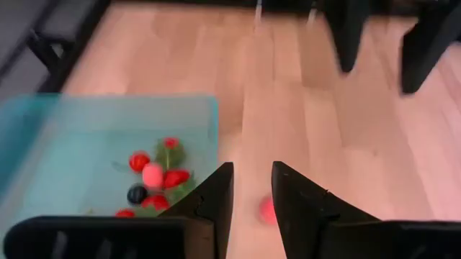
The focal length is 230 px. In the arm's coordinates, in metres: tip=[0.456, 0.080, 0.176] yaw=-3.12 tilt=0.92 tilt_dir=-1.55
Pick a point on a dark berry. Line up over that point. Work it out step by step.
Dark berry: pixel (137, 195)
Where the gripper would land: (242, 236)
Gap right in the picture: about -0.120 m
Gap up in the picture: about 0.039 m
Picture right, in the arm's axes = (cos(yaw), sin(yaw)) = (cos(-3.12), sin(-3.12)) = (-1.000, -0.022)
Picture up, in the arm's axes = (-sin(yaw), cos(yaw)) = (0.022, -1.000)
Move = gap right * picture right + gap up * picture up = -0.120 * (-1.000, -0.022) + 0.039 * (0.022, -1.000) = (0.121, -0.036) m
Goal = tip + move = (0.456, 0.080) + (0.121, -0.036) = (0.577, 0.044) m
Length of the move = sqrt(0.121^2 + (-0.036)^2) = 0.126 m
Already lined up (within 0.02 m)? 0.126 >= 0.02, so no
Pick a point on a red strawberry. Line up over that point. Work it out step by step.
Red strawberry: pixel (155, 201)
Where the gripper would land: (242, 236)
Gap right in the picture: about -0.095 m
Gap up in the picture: about 0.031 m
Picture right, in the arm's axes = (cos(yaw), sin(yaw)) = (cos(-3.12), sin(-3.12)) = (-1.000, -0.022)
Picture up, in the arm's axes = (-sin(yaw), cos(yaw)) = (0.022, -1.000)
Move = gap right * picture right + gap up * picture up = -0.095 * (-1.000, -0.022) + 0.031 * (0.022, -1.000) = (0.096, -0.029) m
Goal = tip + move = (0.456, 0.080) + (0.096, -0.029) = (0.552, 0.051) m
Length of the move = sqrt(0.096^2 + (-0.029)^2) = 0.100 m
Already lined up (within 0.02 m)? 0.100 >= 0.02, so no
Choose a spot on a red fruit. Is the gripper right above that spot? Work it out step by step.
Red fruit: pixel (140, 159)
Where the gripper would land: (242, 236)
Gap right in the picture: about -0.126 m
Gap up in the picture: about 0.085 m
Picture right, in the arm's axes = (cos(yaw), sin(yaw)) = (cos(-3.12), sin(-3.12)) = (-1.000, -0.022)
Picture up, in the arm's axes = (-sin(yaw), cos(yaw)) = (0.022, -1.000)
Move = gap right * picture right + gap up * picture up = -0.126 * (-1.000, -0.022) + 0.085 * (0.022, -1.000) = (0.128, -0.082) m
Goal = tip + move = (0.456, 0.080) + (0.128, -0.082) = (0.584, -0.002) m
Length of the move = sqrt(0.128^2 + (-0.082)^2) = 0.152 m
Lined up (within 0.02 m)? 0.152 >= 0.02, so no
